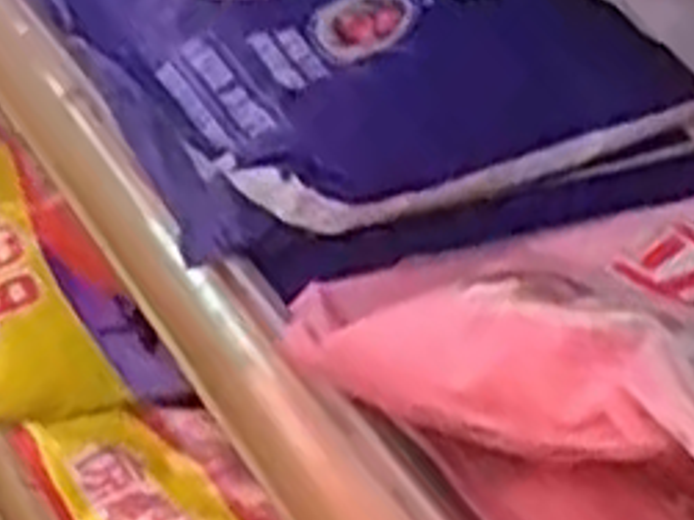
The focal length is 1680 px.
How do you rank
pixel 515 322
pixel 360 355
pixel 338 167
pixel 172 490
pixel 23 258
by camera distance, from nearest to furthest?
pixel 515 322 → pixel 360 355 → pixel 338 167 → pixel 172 490 → pixel 23 258

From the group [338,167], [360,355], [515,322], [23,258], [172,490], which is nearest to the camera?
[515,322]

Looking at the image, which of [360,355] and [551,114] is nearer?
[360,355]

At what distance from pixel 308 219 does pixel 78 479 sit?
1.090 feet

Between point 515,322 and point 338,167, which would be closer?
point 515,322

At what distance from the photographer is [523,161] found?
523 mm

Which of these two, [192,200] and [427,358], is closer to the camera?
[427,358]

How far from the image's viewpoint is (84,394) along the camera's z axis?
2.901 ft

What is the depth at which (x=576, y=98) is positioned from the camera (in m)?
0.524

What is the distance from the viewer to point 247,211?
0.521 meters

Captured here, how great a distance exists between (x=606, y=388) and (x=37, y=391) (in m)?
0.549

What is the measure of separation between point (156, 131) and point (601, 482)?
210 millimetres

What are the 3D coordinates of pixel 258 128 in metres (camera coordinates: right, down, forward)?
(-0.028, -0.041, 0.525)

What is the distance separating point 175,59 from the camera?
0.558m

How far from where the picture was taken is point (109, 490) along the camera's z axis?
792mm

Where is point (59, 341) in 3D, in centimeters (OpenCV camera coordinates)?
(-15.1, 4.3, 88.2)

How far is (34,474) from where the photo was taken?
81.6 centimetres

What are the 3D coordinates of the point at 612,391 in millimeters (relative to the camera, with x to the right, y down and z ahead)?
(58, 29, 373)

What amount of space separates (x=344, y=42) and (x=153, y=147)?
0.075 meters

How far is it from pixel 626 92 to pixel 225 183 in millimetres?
131

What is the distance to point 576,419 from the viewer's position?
380 millimetres

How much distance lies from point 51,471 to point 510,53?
1.243 feet

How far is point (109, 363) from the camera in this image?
88.6 cm
